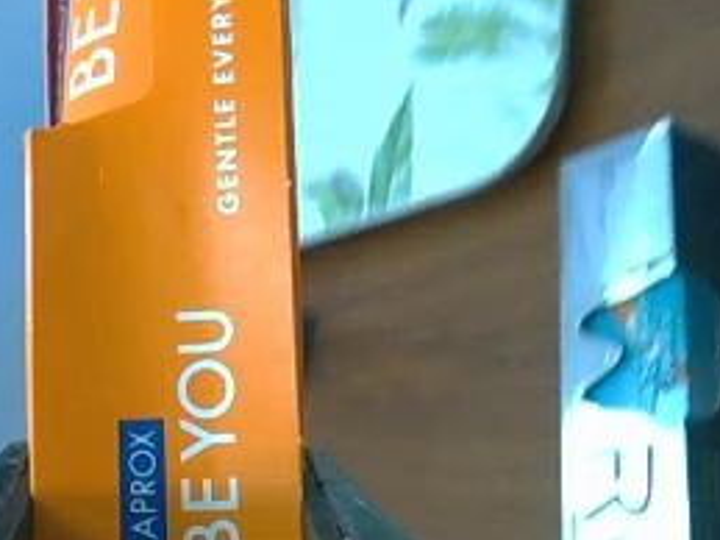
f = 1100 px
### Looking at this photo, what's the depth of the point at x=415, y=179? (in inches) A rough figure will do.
21 inches, roughly.

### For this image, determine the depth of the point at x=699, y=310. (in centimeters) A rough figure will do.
Somewhere near 38 centimeters.

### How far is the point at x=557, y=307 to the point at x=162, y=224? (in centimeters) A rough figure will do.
About 35 centimeters apart.

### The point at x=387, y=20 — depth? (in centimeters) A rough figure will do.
Approximately 59 centimeters.

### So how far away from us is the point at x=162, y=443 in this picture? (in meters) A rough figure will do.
That's 0.12 meters.

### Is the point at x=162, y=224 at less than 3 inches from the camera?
no

